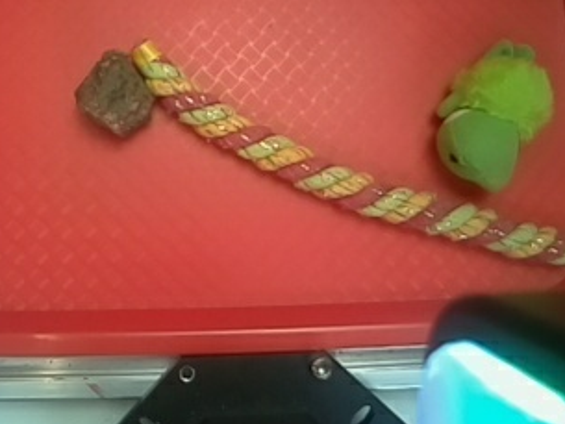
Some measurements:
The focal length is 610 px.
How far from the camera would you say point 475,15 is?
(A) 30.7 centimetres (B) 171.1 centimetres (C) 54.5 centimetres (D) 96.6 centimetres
A
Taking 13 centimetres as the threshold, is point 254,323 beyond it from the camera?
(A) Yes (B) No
A
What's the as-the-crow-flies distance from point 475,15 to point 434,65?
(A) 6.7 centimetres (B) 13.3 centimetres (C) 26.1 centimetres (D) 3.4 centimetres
D
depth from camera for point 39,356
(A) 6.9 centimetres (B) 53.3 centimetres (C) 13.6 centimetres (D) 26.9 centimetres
D
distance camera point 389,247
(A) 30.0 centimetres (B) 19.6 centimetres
A
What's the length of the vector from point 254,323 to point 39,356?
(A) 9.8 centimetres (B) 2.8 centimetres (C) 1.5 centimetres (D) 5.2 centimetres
A
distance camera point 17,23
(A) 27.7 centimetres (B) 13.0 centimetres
A
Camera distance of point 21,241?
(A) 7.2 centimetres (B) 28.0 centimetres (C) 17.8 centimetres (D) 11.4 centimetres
B
